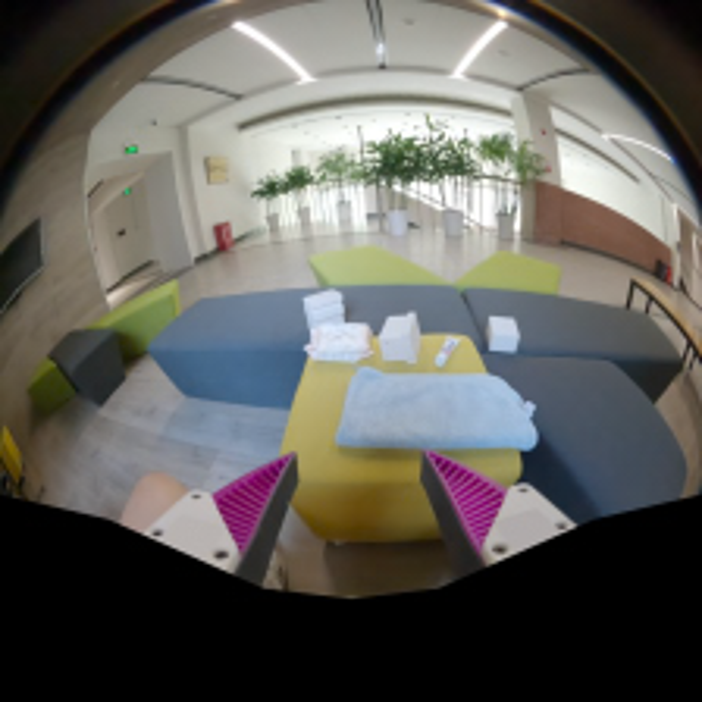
Prompt: closest to cam between the spot at (158, 246) and the spot at (371, 352)?
Response: The spot at (371, 352).

Prompt: What is the depth value of the spot at (365, 283)? Roughly is fine.
Response: 48 inches.

Prompt: Depth to the spot at (258, 396), please. Roughly is fine.
Response: 42 inches.

Prompt: State how much farther from the camera the spot at (189, 252) is than the spot at (550, 321). Roughly is fine.
Response: 136 inches.

Prompt: Find the depth of the spot at (449, 321). Roughly is fine.
Response: 33 inches.

Prompt: Could you tell me how far apart the spot at (189, 252) and the spot at (550, 321) really are? Roughly is fine.
Response: 212 inches.

